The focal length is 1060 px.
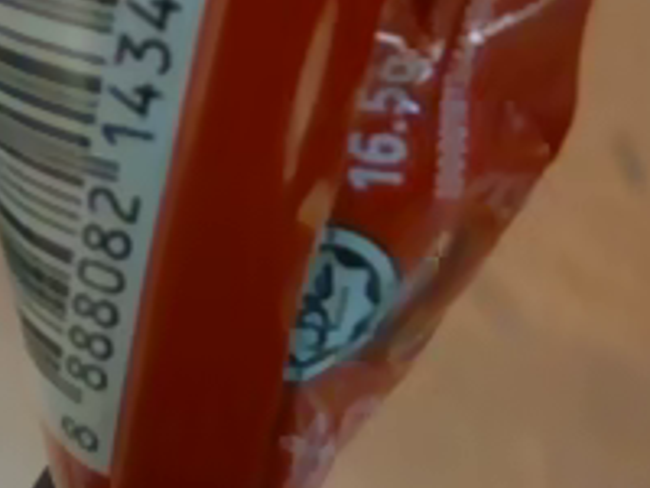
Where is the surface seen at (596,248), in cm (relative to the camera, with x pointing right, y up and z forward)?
(10.7, 0.0, 45.7)

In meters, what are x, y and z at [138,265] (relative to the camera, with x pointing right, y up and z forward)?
(-0.012, -0.001, 0.068)

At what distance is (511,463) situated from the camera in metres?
0.447

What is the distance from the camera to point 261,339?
70 mm

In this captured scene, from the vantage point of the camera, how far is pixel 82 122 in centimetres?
6.7

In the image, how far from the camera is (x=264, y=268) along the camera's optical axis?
69 millimetres

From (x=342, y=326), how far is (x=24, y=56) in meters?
0.028

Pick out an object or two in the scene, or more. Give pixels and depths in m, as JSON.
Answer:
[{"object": "red crimped snack packet", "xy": [225, 148], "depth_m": 0.066}]

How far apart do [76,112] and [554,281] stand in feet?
1.311

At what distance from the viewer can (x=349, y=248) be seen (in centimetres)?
7.3

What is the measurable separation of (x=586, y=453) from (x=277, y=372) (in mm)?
405

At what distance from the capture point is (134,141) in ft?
0.218

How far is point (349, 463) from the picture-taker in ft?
1.405

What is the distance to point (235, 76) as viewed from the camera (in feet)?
0.213
